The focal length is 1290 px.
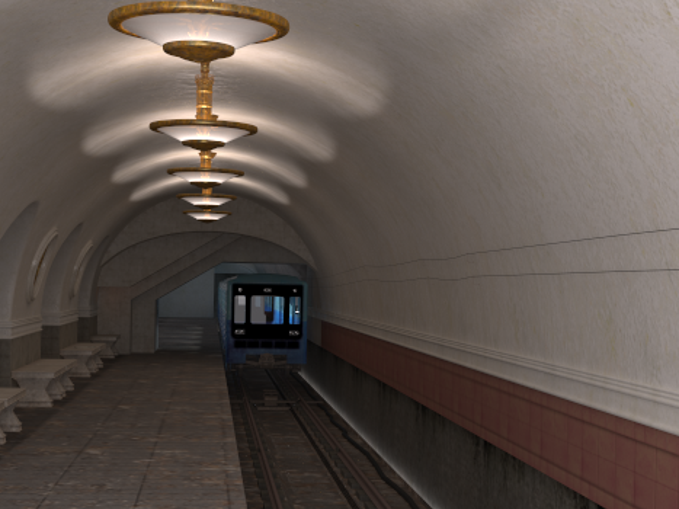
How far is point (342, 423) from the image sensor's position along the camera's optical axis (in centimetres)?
2654

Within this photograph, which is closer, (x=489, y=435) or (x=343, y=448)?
(x=489, y=435)

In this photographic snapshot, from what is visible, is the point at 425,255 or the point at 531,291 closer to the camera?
the point at 531,291

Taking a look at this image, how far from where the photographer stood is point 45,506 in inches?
407

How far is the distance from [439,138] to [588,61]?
4.37 metres

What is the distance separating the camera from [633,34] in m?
6.38

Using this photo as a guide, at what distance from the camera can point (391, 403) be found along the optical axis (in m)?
20.3

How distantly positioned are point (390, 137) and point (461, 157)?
198 cm

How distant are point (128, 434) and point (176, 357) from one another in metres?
16.4

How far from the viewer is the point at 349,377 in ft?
86.9

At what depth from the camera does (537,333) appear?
10.9 meters

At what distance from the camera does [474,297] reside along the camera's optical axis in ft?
43.6

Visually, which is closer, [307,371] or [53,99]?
[53,99]

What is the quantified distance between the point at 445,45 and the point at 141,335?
999 inches

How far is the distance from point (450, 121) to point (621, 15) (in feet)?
14.5

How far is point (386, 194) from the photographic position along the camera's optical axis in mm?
16081

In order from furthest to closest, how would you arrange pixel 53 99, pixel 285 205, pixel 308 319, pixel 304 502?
pixel 308 319
pixel 285 205
pixel 304 502
pixel 53 99

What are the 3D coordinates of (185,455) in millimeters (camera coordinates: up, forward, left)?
(-2119, 13537, 1619)

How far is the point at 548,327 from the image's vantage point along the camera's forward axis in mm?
10485

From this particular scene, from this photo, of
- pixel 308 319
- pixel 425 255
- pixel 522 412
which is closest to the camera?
pixel 522 412

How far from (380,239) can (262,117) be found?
325cm

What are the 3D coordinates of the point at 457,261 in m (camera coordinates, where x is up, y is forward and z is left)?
(-0.07, 13.79, -1.26)

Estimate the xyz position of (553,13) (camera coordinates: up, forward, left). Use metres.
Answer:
(1.31, 7.02, -1.16)
